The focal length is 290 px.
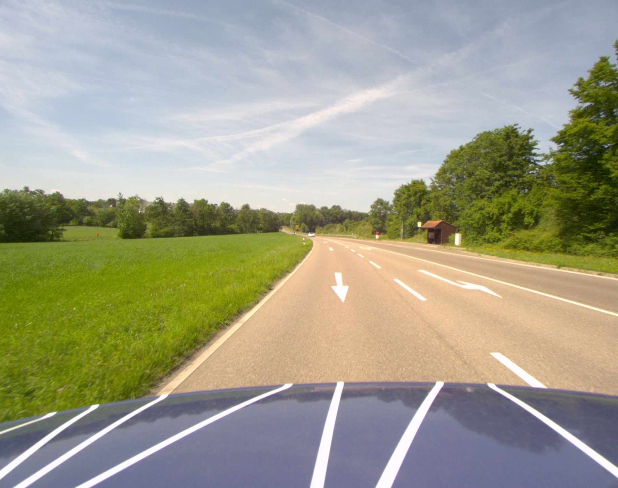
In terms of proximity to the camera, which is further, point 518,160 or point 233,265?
point 518,160

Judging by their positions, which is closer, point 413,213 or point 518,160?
point 518,160

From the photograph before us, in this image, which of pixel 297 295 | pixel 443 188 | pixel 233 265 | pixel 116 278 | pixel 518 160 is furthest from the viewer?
pixel 443 188

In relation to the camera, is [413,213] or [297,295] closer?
[297,295]

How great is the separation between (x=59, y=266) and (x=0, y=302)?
7.21 metres

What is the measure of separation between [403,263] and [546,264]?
6.29 metres

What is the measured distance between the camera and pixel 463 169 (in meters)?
35.4

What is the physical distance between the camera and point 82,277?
35.6ft

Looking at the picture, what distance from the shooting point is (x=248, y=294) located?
7464 mm

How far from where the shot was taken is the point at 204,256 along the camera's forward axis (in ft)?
60.2

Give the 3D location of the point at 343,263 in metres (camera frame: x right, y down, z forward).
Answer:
(1.95, 1.06, 15.62)

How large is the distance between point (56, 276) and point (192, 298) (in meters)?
6.83

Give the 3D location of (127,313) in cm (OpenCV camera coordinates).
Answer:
(-334, 130, 599)

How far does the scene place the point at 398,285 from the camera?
883cm

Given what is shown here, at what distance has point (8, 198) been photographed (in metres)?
65.8

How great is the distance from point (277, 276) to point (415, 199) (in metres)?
44.4

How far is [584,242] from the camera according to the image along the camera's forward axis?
55.5ft

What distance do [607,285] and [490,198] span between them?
84.8 feet

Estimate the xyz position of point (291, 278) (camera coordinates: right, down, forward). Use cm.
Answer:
(-56, 129, 1120)

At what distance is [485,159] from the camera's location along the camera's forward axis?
1315 inches

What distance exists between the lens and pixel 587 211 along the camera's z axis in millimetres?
18872

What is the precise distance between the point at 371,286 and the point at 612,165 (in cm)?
1561

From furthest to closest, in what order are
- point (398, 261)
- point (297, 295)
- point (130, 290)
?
point (398, 261) > point (130, 290) > point (297, 295)
